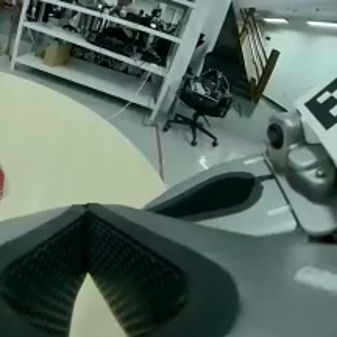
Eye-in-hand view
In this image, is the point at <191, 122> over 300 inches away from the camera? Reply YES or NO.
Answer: NO
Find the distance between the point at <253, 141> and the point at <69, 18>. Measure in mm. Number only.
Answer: 3236
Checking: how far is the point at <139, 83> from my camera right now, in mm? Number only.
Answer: 2998
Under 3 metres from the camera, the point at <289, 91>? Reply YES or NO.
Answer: NO
